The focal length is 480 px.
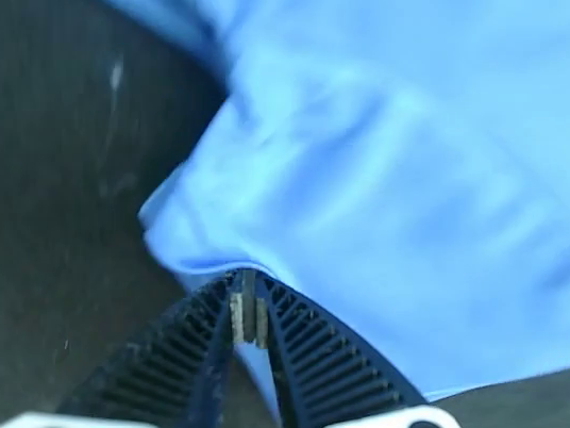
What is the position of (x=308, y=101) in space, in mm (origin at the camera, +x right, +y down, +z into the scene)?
(6, -29, 125)

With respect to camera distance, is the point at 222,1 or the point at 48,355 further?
the point at 48,355

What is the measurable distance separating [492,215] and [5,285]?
0.15 metres

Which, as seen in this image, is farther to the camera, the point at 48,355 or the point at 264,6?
the point at 48,355

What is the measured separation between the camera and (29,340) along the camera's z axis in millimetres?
164

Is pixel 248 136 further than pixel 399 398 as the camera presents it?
Yes

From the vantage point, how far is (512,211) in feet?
0.46

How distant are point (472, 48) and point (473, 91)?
11 millimetres

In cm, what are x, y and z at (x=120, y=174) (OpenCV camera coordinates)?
(-4.8, -1.2, 14.0)

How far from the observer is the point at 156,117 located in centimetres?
13.4

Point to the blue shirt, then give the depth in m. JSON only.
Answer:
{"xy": [394, 170], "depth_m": 0.135}

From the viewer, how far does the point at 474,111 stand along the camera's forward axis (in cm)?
13.5

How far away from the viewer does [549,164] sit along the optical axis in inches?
5.54

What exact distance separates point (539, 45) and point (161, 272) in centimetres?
12.6

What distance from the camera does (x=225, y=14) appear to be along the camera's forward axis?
120mm

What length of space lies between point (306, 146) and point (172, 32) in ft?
0.15

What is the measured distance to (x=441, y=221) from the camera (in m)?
0.14

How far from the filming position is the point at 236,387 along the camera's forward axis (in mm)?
172
